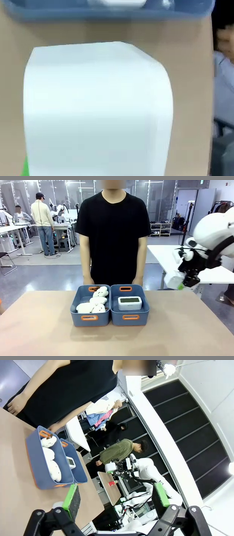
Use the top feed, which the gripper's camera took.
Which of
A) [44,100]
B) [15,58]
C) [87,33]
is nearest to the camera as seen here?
[44,100]

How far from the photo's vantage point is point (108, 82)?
8.9 centimetres

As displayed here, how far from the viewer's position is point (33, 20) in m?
0.36

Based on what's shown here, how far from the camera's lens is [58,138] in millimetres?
86

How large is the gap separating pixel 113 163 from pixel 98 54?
4.1cm

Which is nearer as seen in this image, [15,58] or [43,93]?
[43,93]

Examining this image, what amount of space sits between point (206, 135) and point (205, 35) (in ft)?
0.59

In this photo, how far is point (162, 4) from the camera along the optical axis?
429 mm

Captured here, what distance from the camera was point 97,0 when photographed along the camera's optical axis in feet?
1.12

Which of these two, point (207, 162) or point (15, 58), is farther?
point (207, 162)

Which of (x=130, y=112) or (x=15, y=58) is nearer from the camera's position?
(x=130, y=112)

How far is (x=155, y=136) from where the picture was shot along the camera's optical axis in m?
0.09

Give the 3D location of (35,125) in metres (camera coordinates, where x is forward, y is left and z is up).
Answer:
(0.084, 0.026, -0.012)

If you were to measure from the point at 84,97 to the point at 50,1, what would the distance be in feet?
1.02

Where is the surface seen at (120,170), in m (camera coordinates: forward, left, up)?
(0.093, -0.002, -0.028)

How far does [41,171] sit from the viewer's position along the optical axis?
8.8 cm

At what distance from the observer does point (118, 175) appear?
93 mm

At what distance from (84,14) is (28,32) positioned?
0.338ft

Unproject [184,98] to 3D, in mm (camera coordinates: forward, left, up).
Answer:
(463, -115, -18)

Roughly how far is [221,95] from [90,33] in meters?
1.50

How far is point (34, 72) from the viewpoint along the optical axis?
88 millimetres

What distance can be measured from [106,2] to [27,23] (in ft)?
0.36

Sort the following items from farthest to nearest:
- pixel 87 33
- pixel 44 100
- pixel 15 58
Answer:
pixel 87 33
pixel 15 58
pixel 44 100
